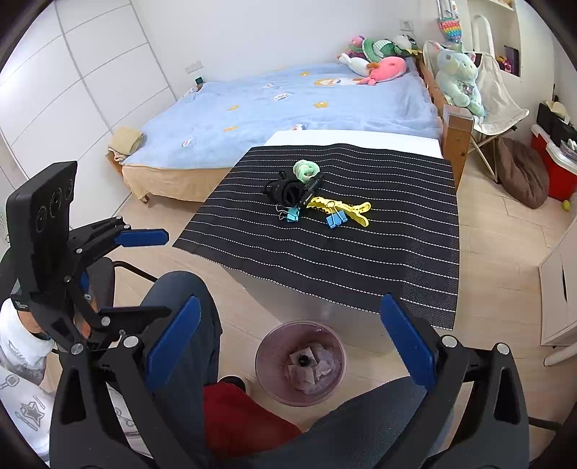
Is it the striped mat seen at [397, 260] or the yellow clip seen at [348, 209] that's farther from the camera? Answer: the yellow clip
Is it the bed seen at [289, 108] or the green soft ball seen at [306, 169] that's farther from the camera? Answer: the bed
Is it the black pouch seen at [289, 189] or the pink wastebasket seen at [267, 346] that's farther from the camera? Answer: the pink wastebasket
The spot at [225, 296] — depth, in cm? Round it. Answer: roughly 84 cm
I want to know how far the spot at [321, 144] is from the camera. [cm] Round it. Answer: roughly 43 cm
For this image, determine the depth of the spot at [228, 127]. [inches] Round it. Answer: roughly 32 in
